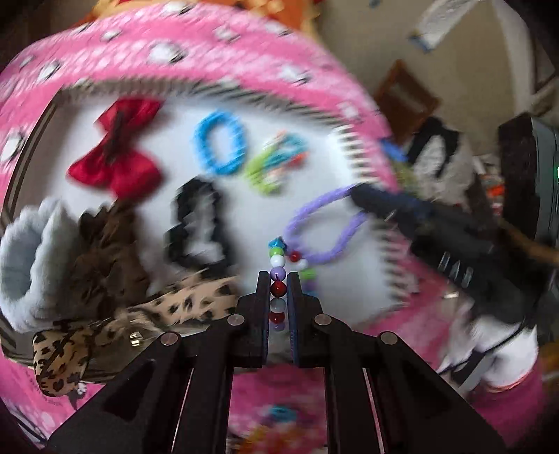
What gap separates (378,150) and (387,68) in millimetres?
737

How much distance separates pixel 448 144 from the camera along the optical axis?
935 mm

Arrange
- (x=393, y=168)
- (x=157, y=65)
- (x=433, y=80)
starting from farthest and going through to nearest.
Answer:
1. (x=433, y=80)
2. (x=393, y=168)
3. (x=157, y=65)

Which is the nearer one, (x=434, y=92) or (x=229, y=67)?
(x=229, y=67)

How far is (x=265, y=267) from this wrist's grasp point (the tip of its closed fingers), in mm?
36

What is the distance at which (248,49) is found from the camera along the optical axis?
0.805 ft

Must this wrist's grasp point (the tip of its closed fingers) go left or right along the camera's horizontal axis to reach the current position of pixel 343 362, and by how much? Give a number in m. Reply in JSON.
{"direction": "right", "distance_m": 0.021}

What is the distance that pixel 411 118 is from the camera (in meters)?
0.82

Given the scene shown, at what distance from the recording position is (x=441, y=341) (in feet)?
0.82

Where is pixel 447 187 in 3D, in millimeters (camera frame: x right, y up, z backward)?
(1308, 323, -1252)

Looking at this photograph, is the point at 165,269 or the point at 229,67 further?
the point at 229,67

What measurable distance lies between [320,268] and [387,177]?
8.63 inches

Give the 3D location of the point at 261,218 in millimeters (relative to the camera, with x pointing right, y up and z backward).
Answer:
(-13, 9, -178)

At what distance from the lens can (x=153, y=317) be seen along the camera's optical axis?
9.7 centimetres

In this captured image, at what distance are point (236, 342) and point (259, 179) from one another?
0.457 ft

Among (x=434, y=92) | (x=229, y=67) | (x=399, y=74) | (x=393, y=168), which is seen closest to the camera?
(x=229, y=67)

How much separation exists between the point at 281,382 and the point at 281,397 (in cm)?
1.4

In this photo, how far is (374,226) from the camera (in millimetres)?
212

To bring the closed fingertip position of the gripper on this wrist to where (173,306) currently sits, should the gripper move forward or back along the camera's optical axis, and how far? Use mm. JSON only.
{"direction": "back", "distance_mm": 30}

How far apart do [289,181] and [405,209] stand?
0.12 meters

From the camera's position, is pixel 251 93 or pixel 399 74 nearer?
pixel 251 93

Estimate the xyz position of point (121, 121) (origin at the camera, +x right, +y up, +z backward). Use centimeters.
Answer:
(-12.7, 8.8, -12.5)

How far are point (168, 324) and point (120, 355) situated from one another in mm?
51

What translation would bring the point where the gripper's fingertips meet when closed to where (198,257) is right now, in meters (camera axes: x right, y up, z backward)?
(-0.052, 0.015, -0.007)

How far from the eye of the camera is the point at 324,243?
20.0cm

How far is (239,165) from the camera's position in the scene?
0.18 meters

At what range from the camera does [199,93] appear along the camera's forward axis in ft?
0.55
